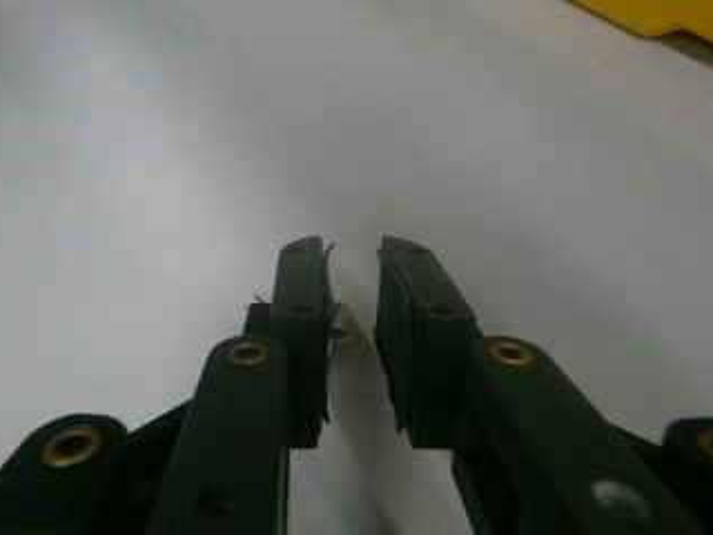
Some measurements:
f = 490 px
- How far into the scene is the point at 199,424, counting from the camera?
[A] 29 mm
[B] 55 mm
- B
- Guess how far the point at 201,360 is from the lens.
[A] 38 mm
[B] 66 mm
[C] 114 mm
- C
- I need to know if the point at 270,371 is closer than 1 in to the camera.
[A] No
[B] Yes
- A
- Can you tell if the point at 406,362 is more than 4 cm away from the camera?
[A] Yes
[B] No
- A
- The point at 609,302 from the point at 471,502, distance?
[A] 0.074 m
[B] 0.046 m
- A
